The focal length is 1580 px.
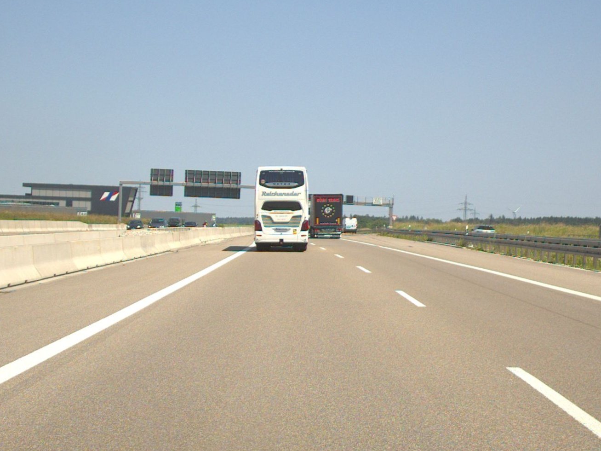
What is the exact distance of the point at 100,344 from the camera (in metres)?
18.5

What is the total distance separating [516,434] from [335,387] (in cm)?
320

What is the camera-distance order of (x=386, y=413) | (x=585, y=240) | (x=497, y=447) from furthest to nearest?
1. (x=585, y=240)
2. (x=386, y=413)
3. (x=497, y=447)

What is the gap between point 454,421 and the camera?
467 inches

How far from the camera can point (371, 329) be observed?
69.9 feet

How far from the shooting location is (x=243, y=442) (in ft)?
34.9

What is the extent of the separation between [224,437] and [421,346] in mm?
8038

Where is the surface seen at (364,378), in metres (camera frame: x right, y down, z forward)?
(0.61, 1.43, 14.88)

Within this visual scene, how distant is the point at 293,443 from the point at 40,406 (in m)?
2.70

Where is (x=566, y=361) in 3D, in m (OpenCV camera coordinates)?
(2.89, 1.46, 17.07)

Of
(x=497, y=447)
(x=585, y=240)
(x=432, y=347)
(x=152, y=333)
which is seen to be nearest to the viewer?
(x=497, y=447)

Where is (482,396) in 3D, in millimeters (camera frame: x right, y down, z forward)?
(1563, 1455, 13507)

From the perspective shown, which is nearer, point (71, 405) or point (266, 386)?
point (71, 405)

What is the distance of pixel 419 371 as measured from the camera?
15.6m

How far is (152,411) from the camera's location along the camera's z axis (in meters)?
12.4

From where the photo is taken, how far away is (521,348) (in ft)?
60.9

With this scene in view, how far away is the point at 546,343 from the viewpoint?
19.4 metres

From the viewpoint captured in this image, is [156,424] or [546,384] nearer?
[156,424]

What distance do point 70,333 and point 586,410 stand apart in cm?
909

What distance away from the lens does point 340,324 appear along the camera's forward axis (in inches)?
890

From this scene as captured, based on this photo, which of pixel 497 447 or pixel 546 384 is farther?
pixel 546 384

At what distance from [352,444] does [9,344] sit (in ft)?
28.0

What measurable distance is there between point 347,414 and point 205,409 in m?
1.14
